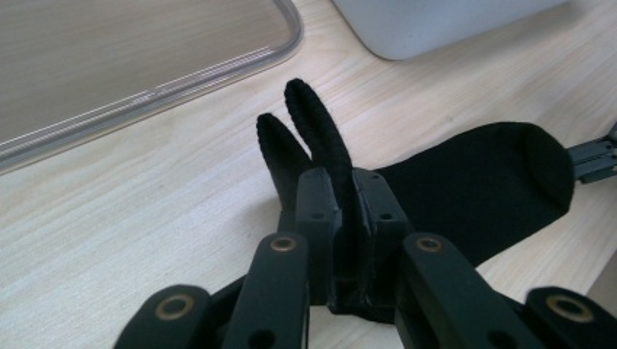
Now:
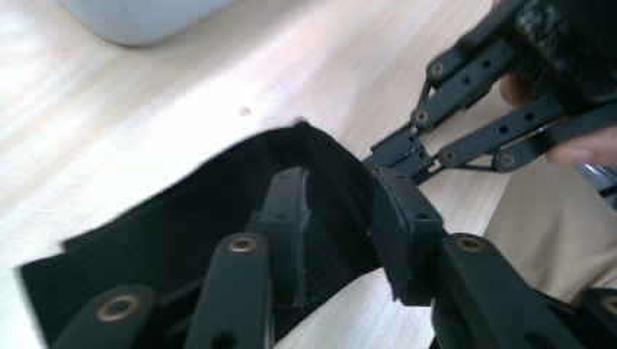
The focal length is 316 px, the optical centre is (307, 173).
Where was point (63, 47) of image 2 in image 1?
[344, 50]
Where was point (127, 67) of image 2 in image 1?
[379, 71]
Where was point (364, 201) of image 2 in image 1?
[531, 199]
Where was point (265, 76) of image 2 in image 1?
[463, 99]
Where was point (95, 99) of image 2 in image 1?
[361, 86]
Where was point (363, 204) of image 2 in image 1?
[530, 201]
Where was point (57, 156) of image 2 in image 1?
[339, 115]
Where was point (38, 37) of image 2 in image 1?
[331, 40]
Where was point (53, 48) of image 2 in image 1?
[339, 49]
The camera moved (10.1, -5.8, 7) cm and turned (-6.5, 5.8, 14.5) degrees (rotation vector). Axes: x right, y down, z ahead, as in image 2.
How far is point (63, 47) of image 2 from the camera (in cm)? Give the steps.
Same point in image 1: (344, 50)
Lens distortion: small
Without the rotation = (344, 50) rotated by (6.5, -5.8, -14.5) degrees = (275, 6)
Parallax in x = 275 - 63 = 212 px
Pixels from centre = 275 - 307 = -32 px
Depth = (focal length * move right - pixels from centre * move ahead) / parallax = (316 * 10.1 - (-32) * 7) / 212 = (3191.6 - (-224)) / 212 = 3415.6 / 212 = 16.1 cm
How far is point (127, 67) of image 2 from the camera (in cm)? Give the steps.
Same point in image 1: (379, 71)
Lens distortion: small
Without the rotation = (379, 71) rotated by (6.5, -5.8, -14.5) degrees = (316, 20)
Parallax in x = 316 - 127 = 189 px
Pixels from centre = 316 - 307 = 9 px
Depth = (focal length * move right - pixels from centre * move ahead) / parallax = (316 * 10.1 - 9 * 7) / 189 = (3191.6 - 63) / 189 = 3128.6 / 189 = 16.6 cm
